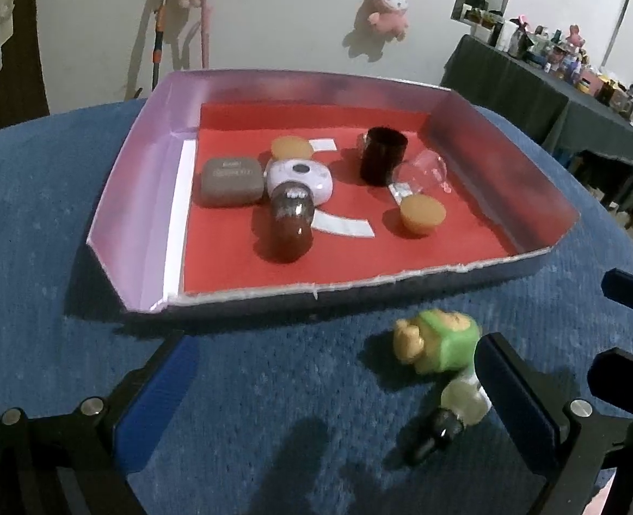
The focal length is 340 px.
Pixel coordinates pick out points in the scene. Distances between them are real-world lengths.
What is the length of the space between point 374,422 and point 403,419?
1.6 cm

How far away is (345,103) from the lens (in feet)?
1.076

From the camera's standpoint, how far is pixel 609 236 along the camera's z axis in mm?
318

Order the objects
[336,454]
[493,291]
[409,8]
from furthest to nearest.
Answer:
[409,8] > [493,291] > [336,454]

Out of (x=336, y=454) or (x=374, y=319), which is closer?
(x=336, y=454)

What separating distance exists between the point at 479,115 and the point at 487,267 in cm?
19.5

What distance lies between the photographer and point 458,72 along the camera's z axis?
1269 millimetres

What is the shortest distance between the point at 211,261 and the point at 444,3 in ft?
5.009

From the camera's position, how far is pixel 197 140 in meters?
0.305

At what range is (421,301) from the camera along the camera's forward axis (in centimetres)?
21.7

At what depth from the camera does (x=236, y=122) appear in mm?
313

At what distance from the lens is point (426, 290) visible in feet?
0.669

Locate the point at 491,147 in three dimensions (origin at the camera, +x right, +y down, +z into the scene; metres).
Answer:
(0.174, -0.108, 0.289)

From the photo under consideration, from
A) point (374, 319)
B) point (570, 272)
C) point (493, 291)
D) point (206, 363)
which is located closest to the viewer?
point (206, 363)

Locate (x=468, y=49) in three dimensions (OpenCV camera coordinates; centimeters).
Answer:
(67.1, -91.9, 117.6)

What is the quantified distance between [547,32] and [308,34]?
1.276 metres

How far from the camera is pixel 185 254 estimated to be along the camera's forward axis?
0.214 metres

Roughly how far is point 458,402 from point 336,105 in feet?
0.972

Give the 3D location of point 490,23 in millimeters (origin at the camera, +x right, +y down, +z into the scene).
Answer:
(783, -1060, 1107)

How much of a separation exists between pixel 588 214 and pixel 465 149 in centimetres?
21.5

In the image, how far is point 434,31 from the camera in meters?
1.179

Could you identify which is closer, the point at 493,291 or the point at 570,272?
the point at 493,291
